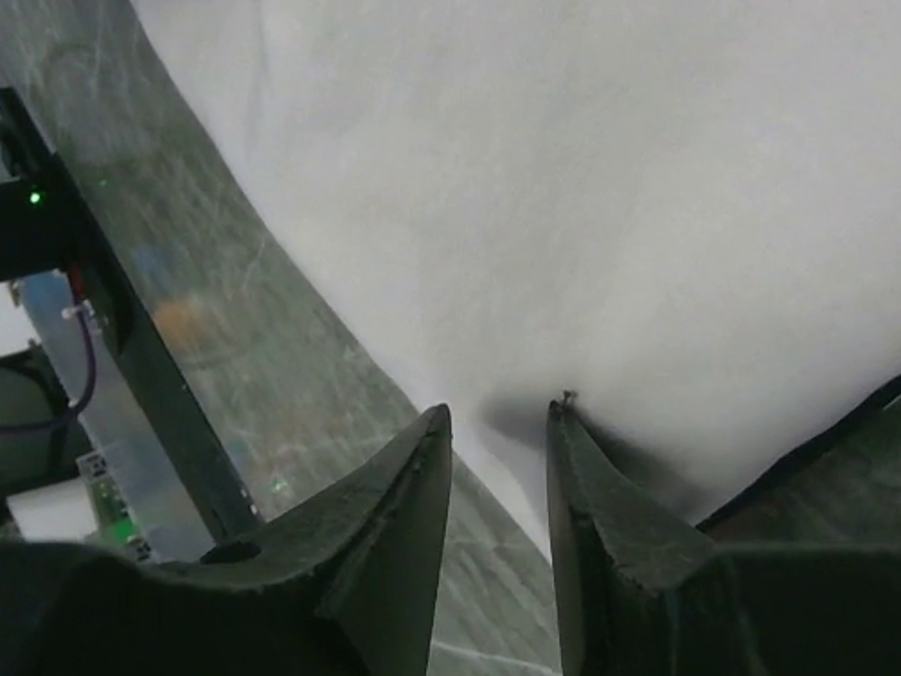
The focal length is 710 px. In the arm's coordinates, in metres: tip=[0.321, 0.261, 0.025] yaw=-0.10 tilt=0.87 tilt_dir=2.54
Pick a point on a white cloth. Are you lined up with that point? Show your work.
White cloth: pixel (686, 168)
Going straight down, the gripper lands at: (531, 406)
Error right in the picture ≈ 0.031 m
Error up in the picture ≈ 0.058 m
Picture right, in the arm's axes = (cos(yaw), sin(yaw)) = (cos(-0.10), sin(-0.10)) = (0.995, -0.100)
Picture up, in the arm's axes = (-sin(yaw), cos(yaw)) = (0.100, 0.995)
Move = error right × picture right + error up × picture up = 0.031 × (0.995, -0.100) + 0.058 × (0.100, 0.995) = (0.037, 0.055) m
Goal = tip + move = (0.321, 0.261) + (0.037, 0.055) = (0.358, 0.316) m
Distance to move = √(0.037² + 0.055²) = 0.066 m
Lined up (within 0.02 m)? 0.066 ≥ 0.02, so no
